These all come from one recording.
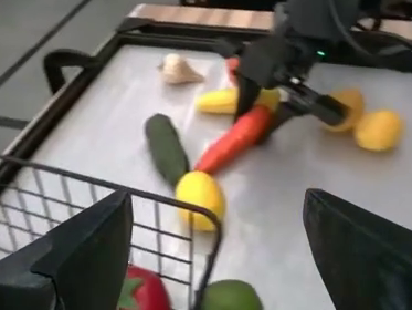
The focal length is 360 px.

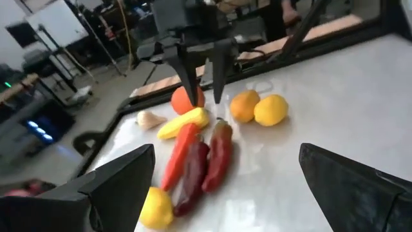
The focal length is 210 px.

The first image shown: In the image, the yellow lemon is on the right.
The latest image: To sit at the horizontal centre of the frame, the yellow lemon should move left.
